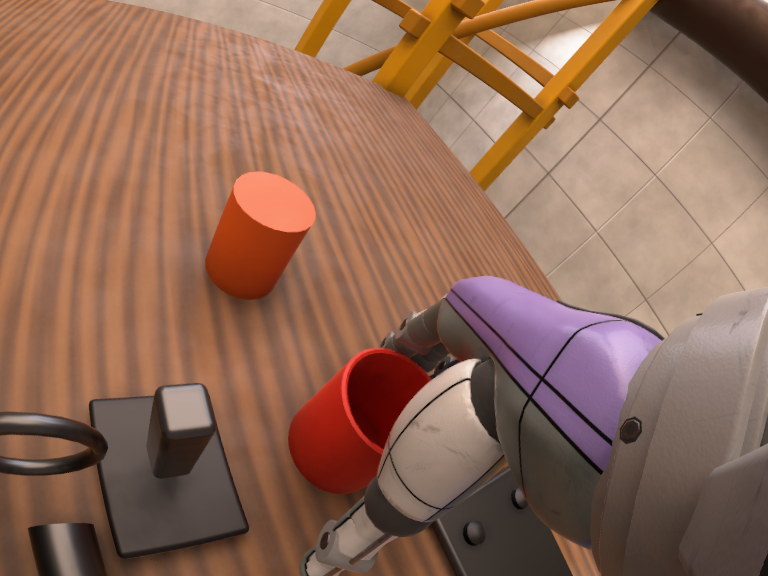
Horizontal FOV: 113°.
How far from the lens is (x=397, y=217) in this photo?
40.4cm

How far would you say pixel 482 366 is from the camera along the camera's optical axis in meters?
0.09

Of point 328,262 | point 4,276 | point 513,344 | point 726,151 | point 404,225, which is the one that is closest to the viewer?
point 513,344

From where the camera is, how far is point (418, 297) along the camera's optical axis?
333mm

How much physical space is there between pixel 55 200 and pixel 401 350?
231 mm

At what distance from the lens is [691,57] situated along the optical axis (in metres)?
0.82

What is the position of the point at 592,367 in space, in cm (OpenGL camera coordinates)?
(3.7, -1.4, -6.0)

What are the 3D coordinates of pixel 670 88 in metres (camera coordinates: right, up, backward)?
(0.931, 0.648, -0.903)

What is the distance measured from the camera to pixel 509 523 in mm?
216

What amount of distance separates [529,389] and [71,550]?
15.0 cm

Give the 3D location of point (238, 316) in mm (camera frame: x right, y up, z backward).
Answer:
(-85, -17, -217)

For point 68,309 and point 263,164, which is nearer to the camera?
point 68,309

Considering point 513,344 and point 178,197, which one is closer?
point 513,344

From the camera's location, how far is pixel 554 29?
1.66 meters

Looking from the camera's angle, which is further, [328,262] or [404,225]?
[404,225]

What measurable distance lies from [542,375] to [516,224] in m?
1.41

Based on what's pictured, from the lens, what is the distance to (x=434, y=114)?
2317mm

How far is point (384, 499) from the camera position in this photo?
9.7 centimetres

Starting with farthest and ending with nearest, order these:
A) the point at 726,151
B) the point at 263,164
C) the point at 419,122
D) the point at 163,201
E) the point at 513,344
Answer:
the point at 726,151 > the point at 419,122 > the point at 263,164 > the point at 163,201 > the point at 513,344

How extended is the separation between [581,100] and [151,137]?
1.38 meters

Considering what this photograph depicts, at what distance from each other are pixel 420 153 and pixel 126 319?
512 millimetres

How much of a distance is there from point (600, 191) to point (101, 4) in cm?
137.9

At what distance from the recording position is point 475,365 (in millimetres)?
95
